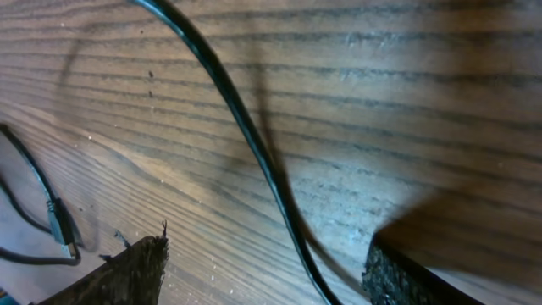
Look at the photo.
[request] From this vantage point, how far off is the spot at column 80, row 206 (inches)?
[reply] It's 7.8 in away.
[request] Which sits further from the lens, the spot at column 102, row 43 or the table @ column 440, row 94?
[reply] The more distant is the spot at column 102, row 43.
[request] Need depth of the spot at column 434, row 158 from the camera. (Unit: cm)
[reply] About 7.7 cm from the camera.
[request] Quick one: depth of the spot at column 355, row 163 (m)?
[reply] The depth is 0.089 m.
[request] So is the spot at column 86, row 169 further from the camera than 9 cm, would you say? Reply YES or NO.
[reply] YES
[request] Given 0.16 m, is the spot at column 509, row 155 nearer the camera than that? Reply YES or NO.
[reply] YES
